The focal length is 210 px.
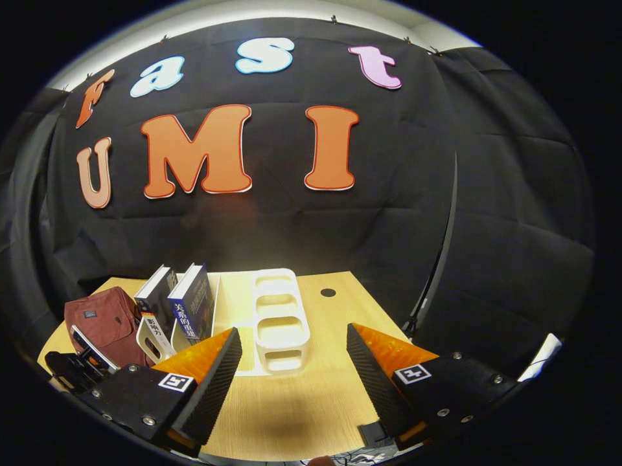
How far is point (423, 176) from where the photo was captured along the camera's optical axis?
0.668m

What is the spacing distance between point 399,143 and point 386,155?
0.250 ft

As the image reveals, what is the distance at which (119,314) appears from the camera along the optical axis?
0.329 m

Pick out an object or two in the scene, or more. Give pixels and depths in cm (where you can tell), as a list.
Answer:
- schoolbag [102, 323]
- bookshelf [277, 323]: 35.8 cm

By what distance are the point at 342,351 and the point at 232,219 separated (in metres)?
0.533

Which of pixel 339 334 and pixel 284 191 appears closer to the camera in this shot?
pixel 339 334

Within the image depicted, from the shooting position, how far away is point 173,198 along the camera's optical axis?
52.4 cm

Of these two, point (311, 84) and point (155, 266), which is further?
point (155, 266)

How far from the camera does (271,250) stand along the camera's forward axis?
0.702 m

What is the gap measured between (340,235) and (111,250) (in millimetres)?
910

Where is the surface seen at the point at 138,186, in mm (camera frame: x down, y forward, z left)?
(-178, 473, 535)

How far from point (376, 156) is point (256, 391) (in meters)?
0.780

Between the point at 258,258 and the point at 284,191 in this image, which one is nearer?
the point at 284,191

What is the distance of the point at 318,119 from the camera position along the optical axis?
20.23 inches

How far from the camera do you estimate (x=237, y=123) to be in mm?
473

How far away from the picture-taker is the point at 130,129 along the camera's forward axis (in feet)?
1.257

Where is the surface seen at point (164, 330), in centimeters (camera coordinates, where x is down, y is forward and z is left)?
(21.5, 28.2, 27.6)

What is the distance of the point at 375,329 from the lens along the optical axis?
20.62 inches
